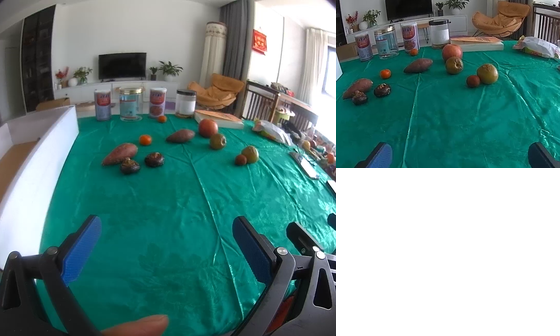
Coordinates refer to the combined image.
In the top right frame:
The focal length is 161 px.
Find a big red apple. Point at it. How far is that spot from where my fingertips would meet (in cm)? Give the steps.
Where the fingertips would meet: pixel (460, 141), depth ~ 12.9 cm
Big red apple: pixel (452, 52), depth ~ 47.6 cm
Ahead = object depth - fingertip depth = 47.6 - 12.9 = 34.7 cm
Right of the fingertips ~ -2.2 cm
Down from the fingertips ~ -17.0 cm
Straight-line distance = sqrt(ahead**2 + right**2 + down**2) = sqrt(34.7**2 + (-2.2)**2 + (-17.0)**2) = 38.7 cm
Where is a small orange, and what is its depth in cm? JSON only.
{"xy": [385, 74], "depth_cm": 43.2}
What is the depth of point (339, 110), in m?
0.322
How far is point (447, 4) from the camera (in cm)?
259.0
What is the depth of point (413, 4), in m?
2.498
